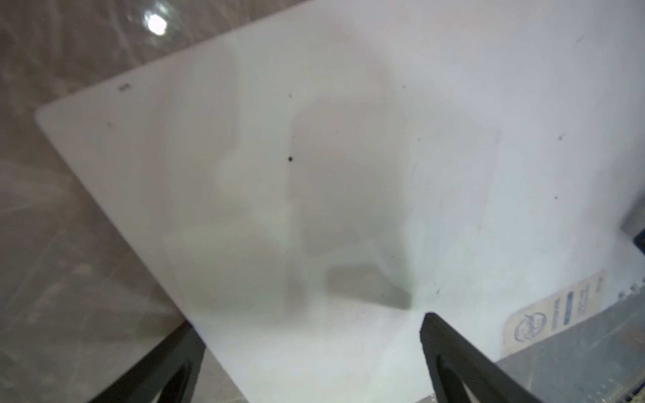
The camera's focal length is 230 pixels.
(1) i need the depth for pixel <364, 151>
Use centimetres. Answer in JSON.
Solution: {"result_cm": 8.2}
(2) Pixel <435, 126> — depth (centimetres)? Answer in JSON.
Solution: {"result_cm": 8.2}
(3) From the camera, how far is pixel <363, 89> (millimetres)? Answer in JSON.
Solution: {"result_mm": 75}
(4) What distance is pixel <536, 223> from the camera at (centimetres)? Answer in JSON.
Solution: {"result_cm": 10.8}
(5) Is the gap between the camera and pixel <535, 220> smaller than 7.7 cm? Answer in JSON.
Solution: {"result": false}
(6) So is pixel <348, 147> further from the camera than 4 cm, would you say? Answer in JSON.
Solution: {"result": true}
